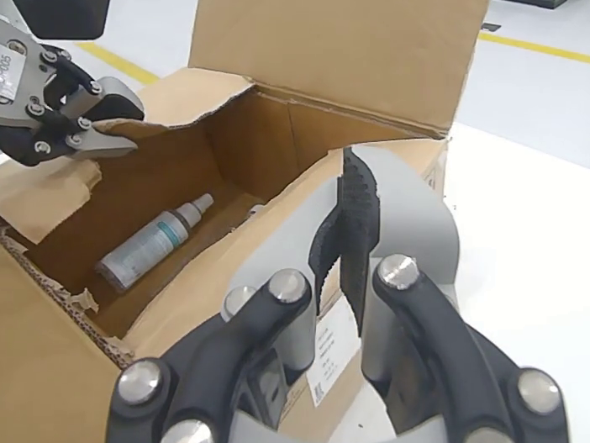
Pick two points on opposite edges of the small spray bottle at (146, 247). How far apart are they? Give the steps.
Actual size ≈ 12.7 cm
Edges: (108, 280), (209, 194)
Size in pixels = √((209 − 108)² + (280 − 194)²) = 133 px
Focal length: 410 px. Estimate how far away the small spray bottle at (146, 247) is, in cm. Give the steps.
Distance from the camera = focal length × actual size ÷ size in pixels = 410 × 12.7 ÷ 133 = 39.2 cm
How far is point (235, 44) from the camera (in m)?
0.400
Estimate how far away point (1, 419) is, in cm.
15.3
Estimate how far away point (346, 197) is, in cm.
11.6
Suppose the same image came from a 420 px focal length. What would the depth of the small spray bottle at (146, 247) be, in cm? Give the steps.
Distance from the camera = focal length × actual size ÷ size in pixels = 420 × 12.7 ÷ 133 = 40.1 cm
